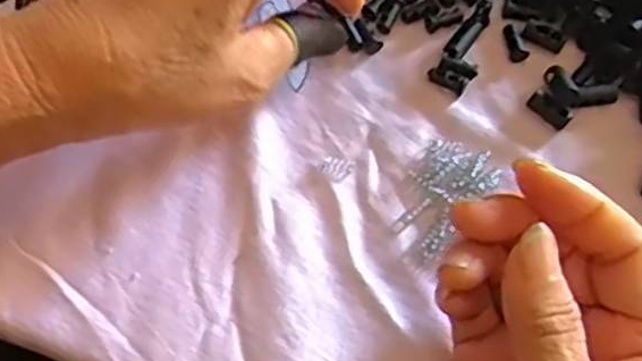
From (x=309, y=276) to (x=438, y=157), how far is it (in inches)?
2.85

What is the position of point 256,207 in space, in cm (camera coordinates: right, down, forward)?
(-2.6, 1.1, 32.1)

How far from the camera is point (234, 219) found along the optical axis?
32.1 centimetres

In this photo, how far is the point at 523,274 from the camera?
242 mm

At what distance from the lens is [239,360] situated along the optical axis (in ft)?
0.986

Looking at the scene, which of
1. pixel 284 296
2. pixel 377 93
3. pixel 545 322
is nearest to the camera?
pixel 545 322

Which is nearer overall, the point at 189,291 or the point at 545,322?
the point at 545,322

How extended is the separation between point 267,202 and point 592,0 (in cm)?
16.3

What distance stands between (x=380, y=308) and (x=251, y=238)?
58 millimetres

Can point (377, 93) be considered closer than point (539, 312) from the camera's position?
No

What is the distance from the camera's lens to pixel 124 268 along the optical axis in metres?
0.314

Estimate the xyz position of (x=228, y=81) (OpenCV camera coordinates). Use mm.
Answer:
(-33, -35, 284)

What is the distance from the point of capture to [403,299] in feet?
1.004

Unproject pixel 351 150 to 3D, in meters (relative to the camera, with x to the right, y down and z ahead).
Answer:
(0.012, -0.012, 0.333)

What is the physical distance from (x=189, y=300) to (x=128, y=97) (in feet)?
0.287

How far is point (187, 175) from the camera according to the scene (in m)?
0.328

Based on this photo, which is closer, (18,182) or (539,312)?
(539,312)

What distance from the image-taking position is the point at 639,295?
0.251 metres

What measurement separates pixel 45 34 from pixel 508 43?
192mm

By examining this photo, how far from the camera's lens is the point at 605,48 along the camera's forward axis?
1.116 feet

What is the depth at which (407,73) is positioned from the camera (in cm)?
34.6

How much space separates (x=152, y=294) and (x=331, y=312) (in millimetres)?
70

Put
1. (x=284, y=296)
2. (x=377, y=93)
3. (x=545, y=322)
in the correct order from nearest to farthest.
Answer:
(x=545, y=322)
(x=284, y=296)
(x=377, y=93)
